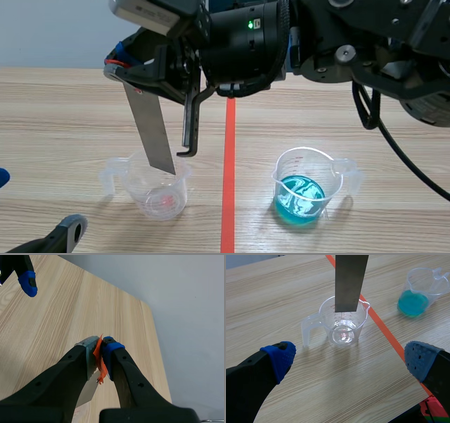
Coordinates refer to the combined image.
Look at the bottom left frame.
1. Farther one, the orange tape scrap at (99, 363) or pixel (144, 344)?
Pixel (144, 344) is further away.
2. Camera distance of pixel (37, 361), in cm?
31.8 cm or so.
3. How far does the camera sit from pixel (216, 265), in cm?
Somewhere near 54.1 cm.
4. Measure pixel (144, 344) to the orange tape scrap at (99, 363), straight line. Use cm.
I get 45.8 cm.
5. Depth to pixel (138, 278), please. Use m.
That's 0.718 m.
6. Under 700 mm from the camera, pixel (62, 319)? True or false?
True
